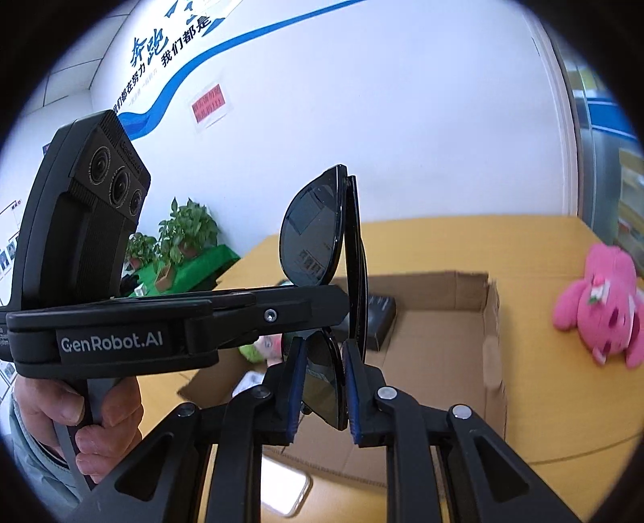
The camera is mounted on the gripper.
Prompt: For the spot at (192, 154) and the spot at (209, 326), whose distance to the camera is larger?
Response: the spot at (192, 154)

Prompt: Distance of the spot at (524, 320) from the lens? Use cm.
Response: 34 cm

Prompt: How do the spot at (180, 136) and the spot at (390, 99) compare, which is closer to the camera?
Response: the spot at (390, 99)

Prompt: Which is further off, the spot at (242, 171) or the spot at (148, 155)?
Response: the spot at (148, 155)

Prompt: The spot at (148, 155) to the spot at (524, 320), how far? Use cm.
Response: 198 cm

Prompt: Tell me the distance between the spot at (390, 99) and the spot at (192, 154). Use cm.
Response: 102 cm

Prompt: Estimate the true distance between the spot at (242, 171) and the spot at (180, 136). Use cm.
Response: 49 cm

